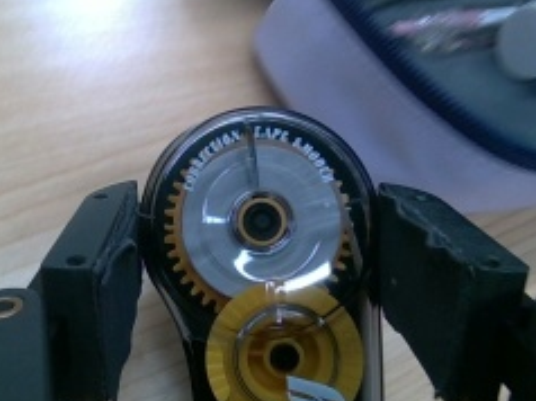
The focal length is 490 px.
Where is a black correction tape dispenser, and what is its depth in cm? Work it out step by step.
Pixel: (257, 230)
Edge pixels: (168, 302), (366, 292)
Apparent size = √((366 - 168)² + (302 - 292)²) = 198 px
Actual size ≈ 3.7 cm
Distance = focal length · actual size / apparent size = 490 · 3.7 / 198 = 9.2 cm
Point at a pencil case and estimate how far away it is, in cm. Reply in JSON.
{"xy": [492, 140], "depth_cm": 11.0}
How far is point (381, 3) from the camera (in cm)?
18.7
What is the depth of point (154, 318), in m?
0.11
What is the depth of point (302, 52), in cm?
14.2
